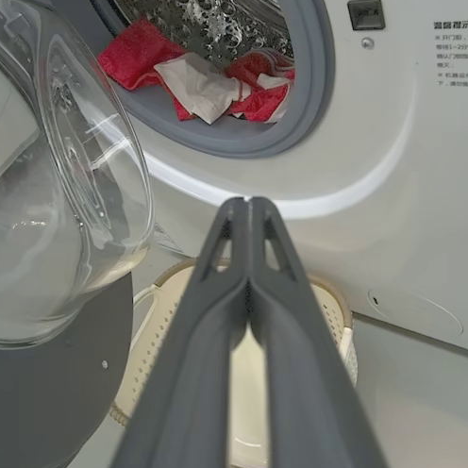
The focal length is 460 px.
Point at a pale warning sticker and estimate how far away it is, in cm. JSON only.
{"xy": [462, 41], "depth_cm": 24.2}
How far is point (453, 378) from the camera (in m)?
0.509
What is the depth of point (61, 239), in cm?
28.8
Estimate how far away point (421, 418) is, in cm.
49.3
